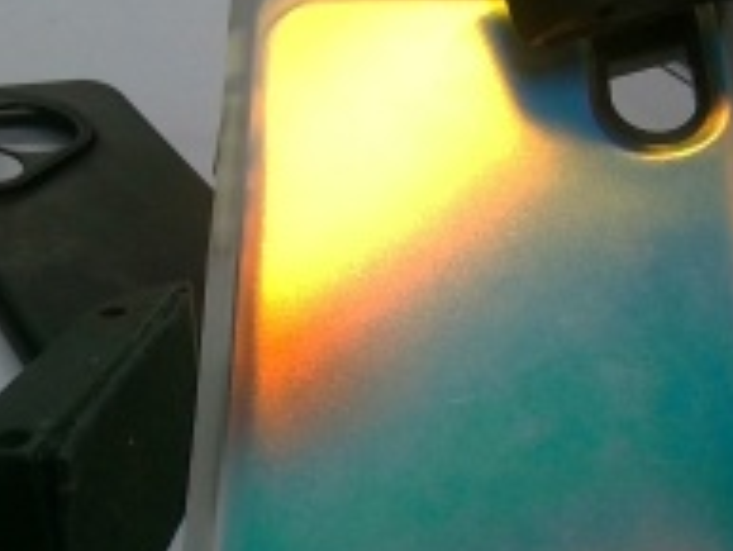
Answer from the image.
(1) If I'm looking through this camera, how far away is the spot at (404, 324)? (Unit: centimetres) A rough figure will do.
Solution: 9 centimeters
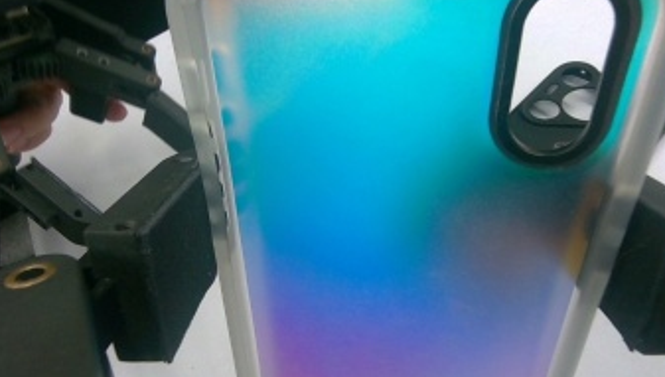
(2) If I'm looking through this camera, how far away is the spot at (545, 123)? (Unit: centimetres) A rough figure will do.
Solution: 25 centimeters
